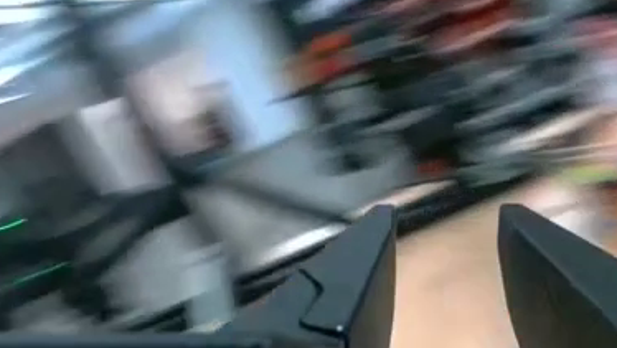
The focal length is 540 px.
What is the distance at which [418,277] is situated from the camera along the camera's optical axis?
61.6cm

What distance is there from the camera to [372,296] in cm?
7.1

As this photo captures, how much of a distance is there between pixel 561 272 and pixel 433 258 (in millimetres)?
588

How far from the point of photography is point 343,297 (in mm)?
67

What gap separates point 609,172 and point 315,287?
1.520ft

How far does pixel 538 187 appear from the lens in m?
0.649

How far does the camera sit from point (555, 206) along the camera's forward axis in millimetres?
581

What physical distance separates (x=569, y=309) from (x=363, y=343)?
2.8cm

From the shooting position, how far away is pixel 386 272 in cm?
8.3

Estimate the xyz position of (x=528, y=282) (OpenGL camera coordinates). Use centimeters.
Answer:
(3.6, -1.8, -8.3)

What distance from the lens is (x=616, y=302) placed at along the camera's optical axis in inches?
2.37

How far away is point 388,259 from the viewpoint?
8.4 cm

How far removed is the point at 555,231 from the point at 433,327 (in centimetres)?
46.5

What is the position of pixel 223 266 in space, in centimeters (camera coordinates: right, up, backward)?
(-12.1, -13.6, -83.0)

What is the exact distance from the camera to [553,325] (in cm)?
7.4

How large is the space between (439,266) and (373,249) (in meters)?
0.563

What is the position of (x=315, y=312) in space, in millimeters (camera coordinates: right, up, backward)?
(1, -16, -64)
